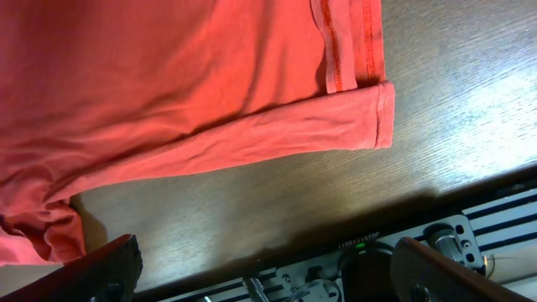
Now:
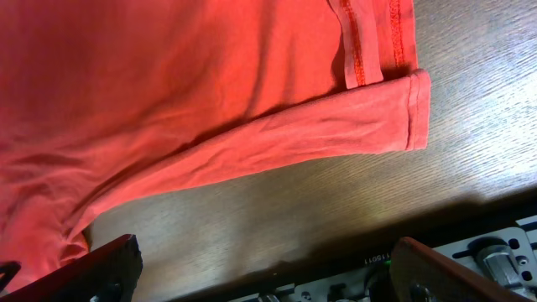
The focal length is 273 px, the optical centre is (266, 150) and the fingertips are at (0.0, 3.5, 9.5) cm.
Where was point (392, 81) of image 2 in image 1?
[364, 88]
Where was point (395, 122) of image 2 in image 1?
[366, 124]
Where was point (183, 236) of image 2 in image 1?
[175, 222]
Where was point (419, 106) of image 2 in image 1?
[386, 111]
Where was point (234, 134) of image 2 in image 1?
[229, 128]
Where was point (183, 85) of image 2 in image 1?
[186, 84]
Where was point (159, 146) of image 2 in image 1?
[158, 135]
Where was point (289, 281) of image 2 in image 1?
[271, 265]
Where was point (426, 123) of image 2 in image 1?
[391, 126]
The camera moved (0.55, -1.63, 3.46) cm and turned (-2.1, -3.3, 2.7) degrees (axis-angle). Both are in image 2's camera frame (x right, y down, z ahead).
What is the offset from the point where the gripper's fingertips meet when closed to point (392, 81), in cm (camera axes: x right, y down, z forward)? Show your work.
In image 1: (364, 88)
Lens distortion: small
Corrected for the turn = (364, 88) rotated by (2.1, 3.3, -2.7) degrees = (380, 71)
Parallax in x = 380 − 392 = -12 px
Pixels from centre = 380 − 266 = 114 px
Depth = (focal length × move right − pixels from centre × move ahead) / parallax = (273 × 0.55 − 114 × 3.46) / (-12) = (150.15 − 394.44) / (-12) = -244.29 / (-12) = 20.4 cm
Right of the camera = (x − centre x) × depth / focal length = (392 − 266) × 20.4 / 273 = 9.4 cm
Down from the camera = (y − centre y) × depth / focal length = (81 − 150) × 20.4 / 273 = -5.2 cm
From the fingertips = (right, down, depth) − fingertips = (9.4, -5.2, 20.4) − (0.0, 3.5, 9.5) = (9.4, -8.7, 10.9) cm
Would closing now pinch that exact spot? no
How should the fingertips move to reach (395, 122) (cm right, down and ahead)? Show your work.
In image 1: (366, 124)
Lens distortion: small
Corrected for the turn = (366, 124) rotated by (2.1, 3.3, -2.7) degrees = (383, 108)
Parallax in y = 108 − 122 = -14 px
Pixels from centre = 108 − 150 = -42 px
Depth = (focal length × move down − pixels from centre × move ahead) / parallax = (273 × (-1.63) − (-42) × 3.46) / (-14) = (-444.99 − (-145.32)) / (-14) = -299.67 / (-14) = 21.4 cm
Right of the camera = (x − centre x) × depth / focal length = (395 − 266) × 21.4 / 273 = 10.1 cm
Down from the camera = (y − centre y) × depth / focal length = (122 − 150) × 21.4 / 273 = -2.2 cm
From the fingertips = (right, down, depth) − fingertips = (10.1, -2.2, 21.4) − (0.0, 3.5, 9.5) = (10.1, -5.7, 11.9) cm
Would closing now pinch that exact spot? no
